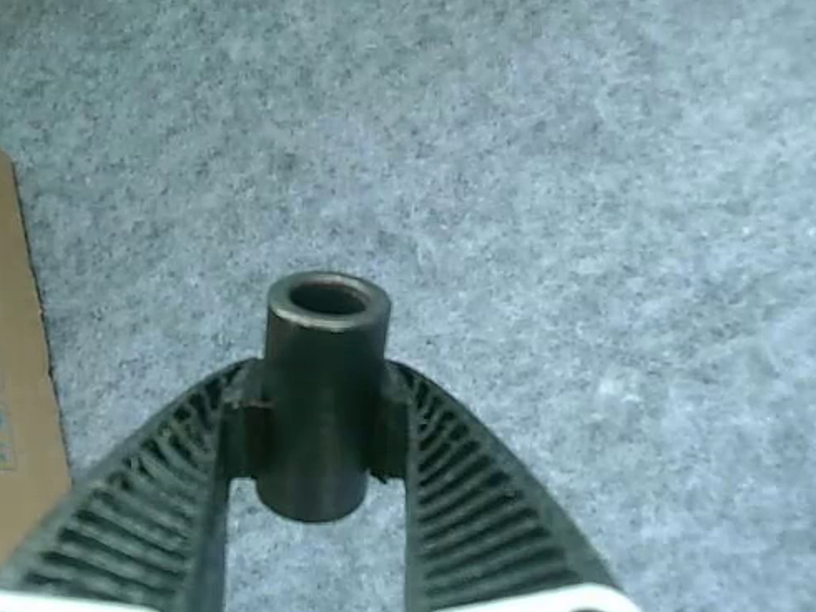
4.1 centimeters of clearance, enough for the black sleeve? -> Yes.
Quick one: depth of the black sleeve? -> 11.1 centimeters.
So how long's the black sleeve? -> 3.9 centimeters.
